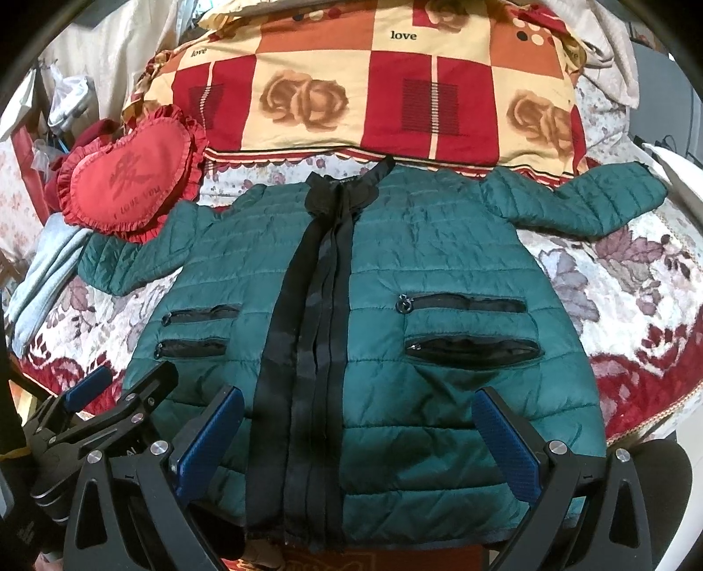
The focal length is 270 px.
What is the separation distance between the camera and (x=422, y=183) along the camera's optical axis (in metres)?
0.410

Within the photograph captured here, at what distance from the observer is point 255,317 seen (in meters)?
0.232

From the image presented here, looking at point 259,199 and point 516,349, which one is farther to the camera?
point 259,199

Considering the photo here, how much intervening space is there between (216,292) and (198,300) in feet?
0.084

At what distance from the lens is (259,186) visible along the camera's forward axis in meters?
0.475

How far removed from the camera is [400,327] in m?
0.211

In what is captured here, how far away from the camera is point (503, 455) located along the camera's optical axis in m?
0.077

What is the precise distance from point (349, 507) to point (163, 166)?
72.4cm

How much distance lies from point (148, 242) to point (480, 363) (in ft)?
2.076

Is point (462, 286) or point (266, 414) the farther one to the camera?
point (462, 286)

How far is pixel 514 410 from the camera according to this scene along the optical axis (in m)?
0.155

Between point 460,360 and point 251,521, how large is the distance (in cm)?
19.5

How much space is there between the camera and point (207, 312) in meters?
0.256

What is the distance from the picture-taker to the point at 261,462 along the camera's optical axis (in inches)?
6.40

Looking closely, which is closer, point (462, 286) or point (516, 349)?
point (516, 349)

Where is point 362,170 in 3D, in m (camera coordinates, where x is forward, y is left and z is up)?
(0.492, -0.016, 0.283)

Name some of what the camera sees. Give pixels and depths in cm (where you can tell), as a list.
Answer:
- red heart-shaped cushion [127,185]
- dark green quilted jacket [439,263]: 24.6 cm

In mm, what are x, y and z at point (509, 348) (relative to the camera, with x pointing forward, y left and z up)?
(183, -119, -28)
